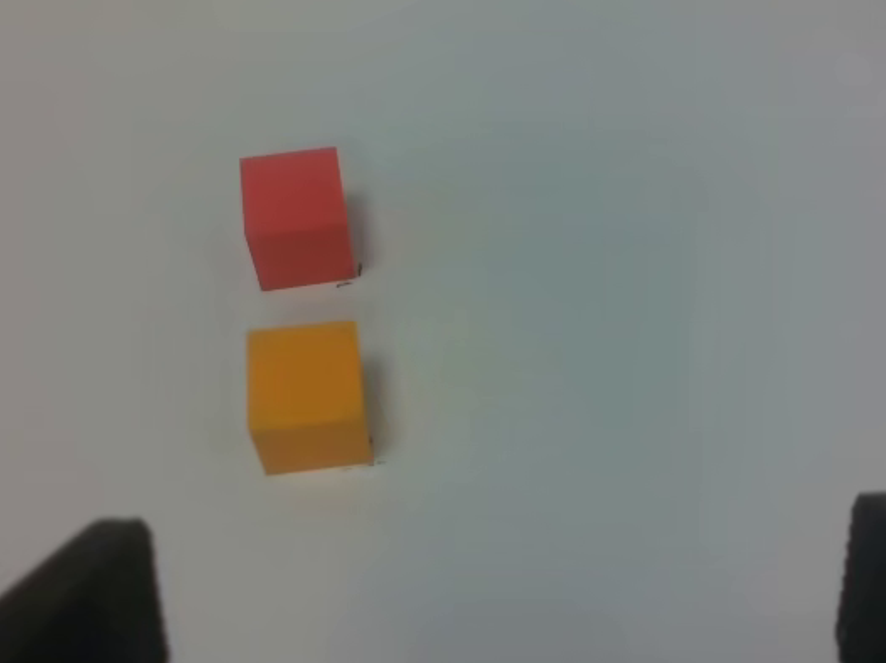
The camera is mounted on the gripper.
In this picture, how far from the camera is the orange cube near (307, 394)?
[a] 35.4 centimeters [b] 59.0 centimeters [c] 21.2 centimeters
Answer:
a
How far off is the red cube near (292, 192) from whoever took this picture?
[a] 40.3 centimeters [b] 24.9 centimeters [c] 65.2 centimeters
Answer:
a
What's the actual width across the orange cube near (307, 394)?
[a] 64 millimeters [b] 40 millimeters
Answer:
b
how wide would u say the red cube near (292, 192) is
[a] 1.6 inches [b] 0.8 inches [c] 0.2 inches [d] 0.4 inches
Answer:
a
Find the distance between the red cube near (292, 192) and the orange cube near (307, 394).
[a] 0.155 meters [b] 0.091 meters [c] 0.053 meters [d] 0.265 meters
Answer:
b
